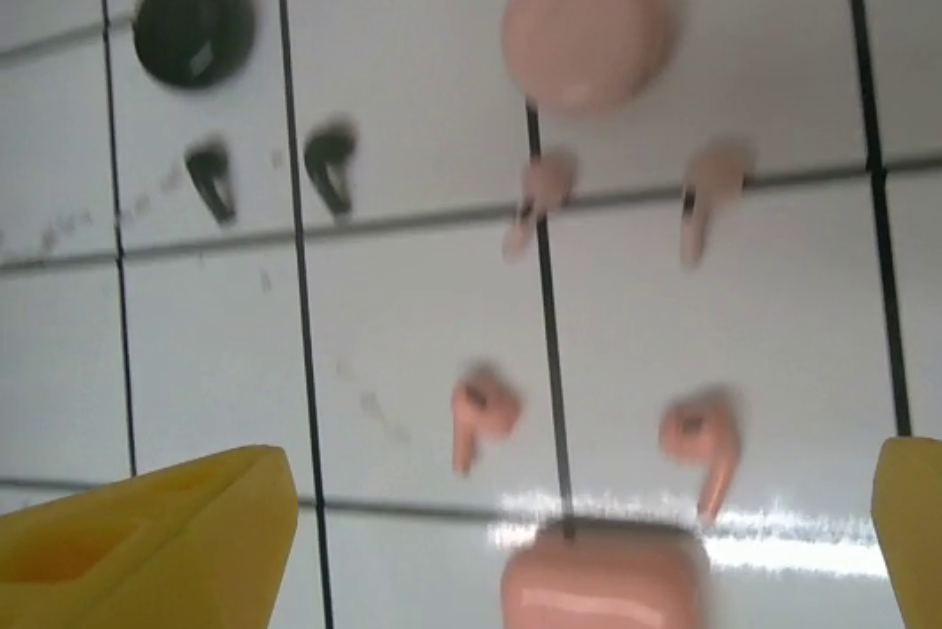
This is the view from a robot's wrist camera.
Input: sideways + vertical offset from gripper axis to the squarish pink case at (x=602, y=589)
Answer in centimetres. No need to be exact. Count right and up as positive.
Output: [1, -11]
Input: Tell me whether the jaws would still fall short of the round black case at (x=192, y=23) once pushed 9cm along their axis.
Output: Yes
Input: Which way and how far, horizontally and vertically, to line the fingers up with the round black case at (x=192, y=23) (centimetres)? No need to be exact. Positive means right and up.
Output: [-14, 2]
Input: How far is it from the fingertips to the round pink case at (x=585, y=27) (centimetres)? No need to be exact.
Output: 14
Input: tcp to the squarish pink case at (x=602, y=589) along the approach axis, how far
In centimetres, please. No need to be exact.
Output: 7
